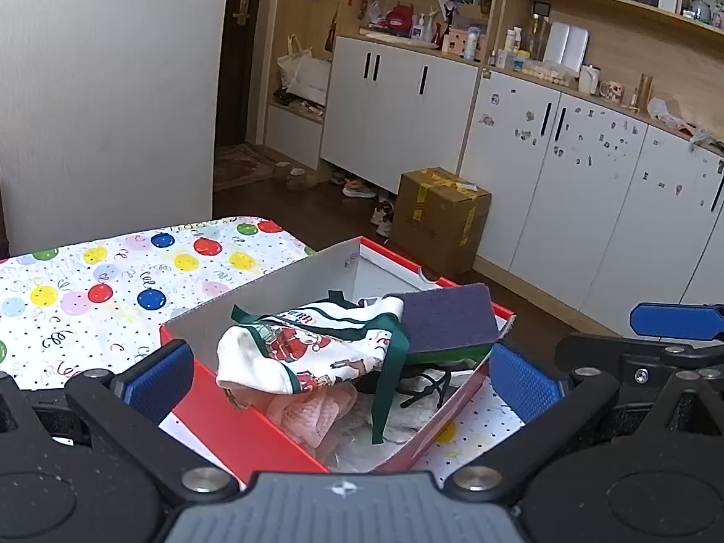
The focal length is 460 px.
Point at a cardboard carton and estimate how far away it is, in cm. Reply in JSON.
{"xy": [440, 216], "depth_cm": 191.5}
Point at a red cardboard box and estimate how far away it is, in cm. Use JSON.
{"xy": [248, 429], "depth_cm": 29.5}
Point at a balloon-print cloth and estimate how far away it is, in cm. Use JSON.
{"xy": [39, 310], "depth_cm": 46.7}
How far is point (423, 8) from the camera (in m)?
2.38
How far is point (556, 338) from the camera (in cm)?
175.4
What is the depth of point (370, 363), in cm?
32.7
